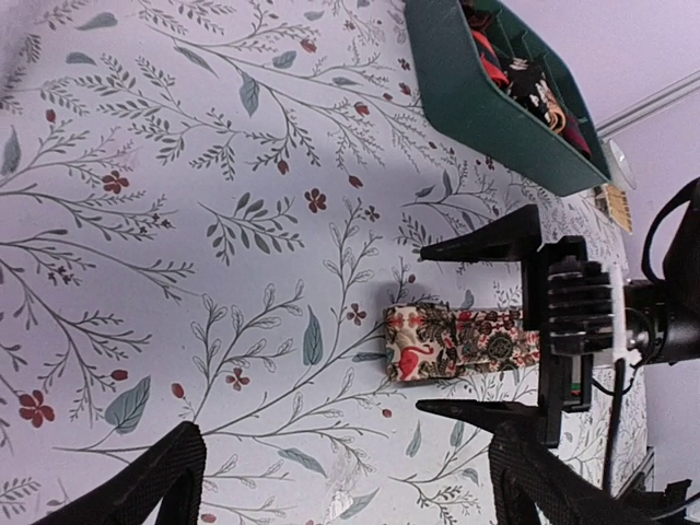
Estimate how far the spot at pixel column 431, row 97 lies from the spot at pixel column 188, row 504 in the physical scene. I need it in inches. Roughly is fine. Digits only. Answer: 14
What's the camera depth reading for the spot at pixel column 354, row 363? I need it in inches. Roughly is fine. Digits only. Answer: 9
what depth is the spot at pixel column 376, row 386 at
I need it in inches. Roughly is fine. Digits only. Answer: 9
